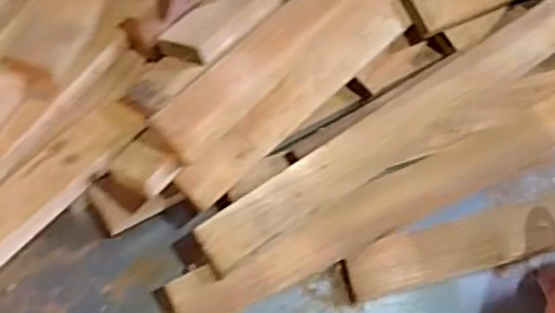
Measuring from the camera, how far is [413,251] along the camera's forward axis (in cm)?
64.5

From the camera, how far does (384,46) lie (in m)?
0.690

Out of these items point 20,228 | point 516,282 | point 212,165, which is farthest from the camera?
point 516,282

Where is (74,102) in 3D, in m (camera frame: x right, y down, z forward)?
(-0.186, -0.050, 0.612)

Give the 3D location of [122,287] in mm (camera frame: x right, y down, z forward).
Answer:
(-141, 119, 616)

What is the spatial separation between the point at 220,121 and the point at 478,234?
0.915 ft

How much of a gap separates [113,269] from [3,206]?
4.90 inches

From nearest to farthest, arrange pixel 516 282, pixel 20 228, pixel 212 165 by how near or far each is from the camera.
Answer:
pixel 20 228
pixel 212 165
pixel 516 282

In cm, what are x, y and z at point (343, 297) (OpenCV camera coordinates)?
(6.2, 13.2, 63.2)

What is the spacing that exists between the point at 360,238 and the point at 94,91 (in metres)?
0.280

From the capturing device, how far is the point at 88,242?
635 millimetres

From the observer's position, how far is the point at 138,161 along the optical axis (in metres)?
0.567

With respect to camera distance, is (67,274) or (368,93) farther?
(368,93)

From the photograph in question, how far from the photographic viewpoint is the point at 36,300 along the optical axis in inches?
23.81

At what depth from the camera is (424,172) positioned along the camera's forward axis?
64.5 centimetres

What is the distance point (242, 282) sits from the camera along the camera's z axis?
58.5 cm

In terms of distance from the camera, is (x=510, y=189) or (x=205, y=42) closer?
(x=205, y=42)

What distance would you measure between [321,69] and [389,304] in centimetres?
23.2

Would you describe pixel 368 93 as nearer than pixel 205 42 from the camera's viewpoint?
No

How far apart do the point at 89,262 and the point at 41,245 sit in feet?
0.160

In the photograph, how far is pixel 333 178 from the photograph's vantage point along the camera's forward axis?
1.985 ft

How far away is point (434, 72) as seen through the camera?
26.81 inches

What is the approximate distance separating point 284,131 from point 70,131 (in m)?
0.193
